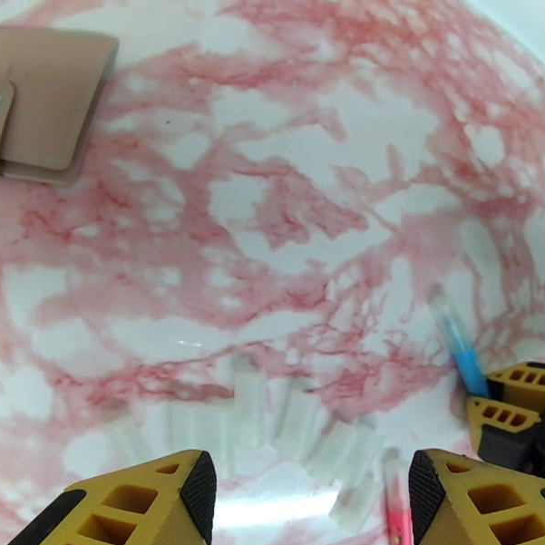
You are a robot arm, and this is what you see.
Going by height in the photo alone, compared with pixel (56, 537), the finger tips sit higher.
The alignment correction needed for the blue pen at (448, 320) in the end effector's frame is 3 inches to the right and 2 inches down.
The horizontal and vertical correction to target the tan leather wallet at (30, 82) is 5 inches to the left and 4 inches up.
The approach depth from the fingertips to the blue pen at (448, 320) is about 6 inches.
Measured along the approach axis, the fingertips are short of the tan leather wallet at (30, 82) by 4 inches.
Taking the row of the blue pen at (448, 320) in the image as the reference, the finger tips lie below it.
